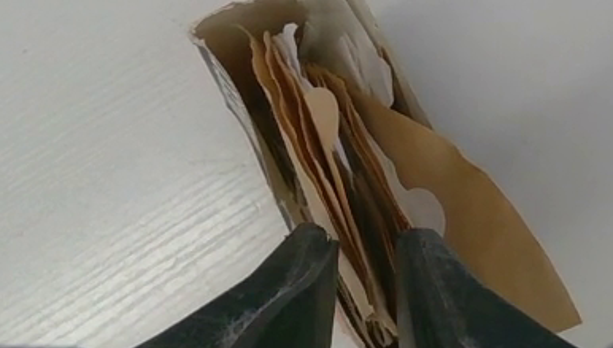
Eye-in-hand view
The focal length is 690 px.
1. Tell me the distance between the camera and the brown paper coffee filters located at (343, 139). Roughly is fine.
Around 8 in.
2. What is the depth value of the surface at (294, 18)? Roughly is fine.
Around 9 in.
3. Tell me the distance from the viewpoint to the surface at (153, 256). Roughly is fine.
Around 14 in.
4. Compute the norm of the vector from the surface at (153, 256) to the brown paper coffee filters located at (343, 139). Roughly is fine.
Around 8 in.
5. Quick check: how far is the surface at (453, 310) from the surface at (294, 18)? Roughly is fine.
Around 6 in.
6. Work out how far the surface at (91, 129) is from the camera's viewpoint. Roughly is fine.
Around 14 in.
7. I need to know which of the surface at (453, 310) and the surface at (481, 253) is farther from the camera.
The surface at (481, 253).
